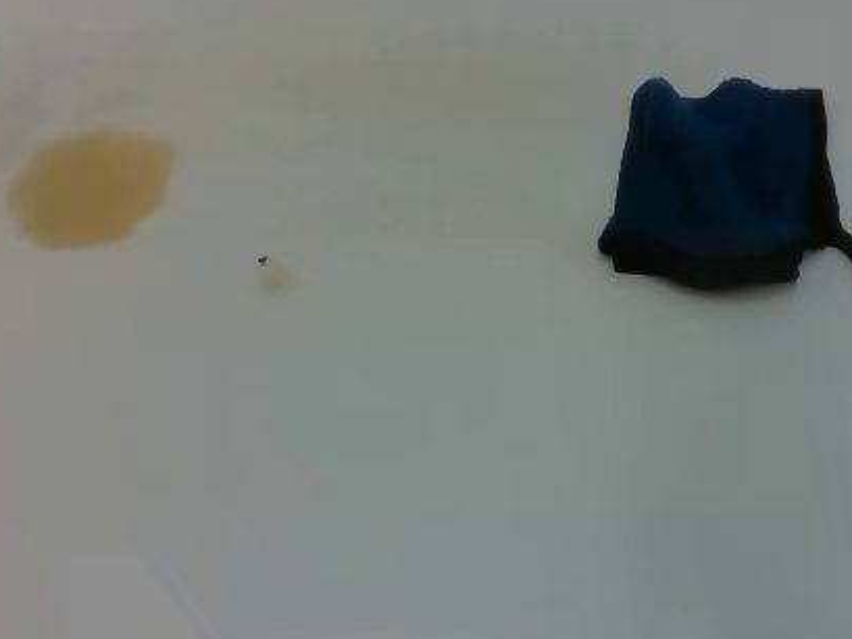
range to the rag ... 23.5 inches.
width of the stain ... 3.0 inches.
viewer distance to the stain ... 24.7 inches.
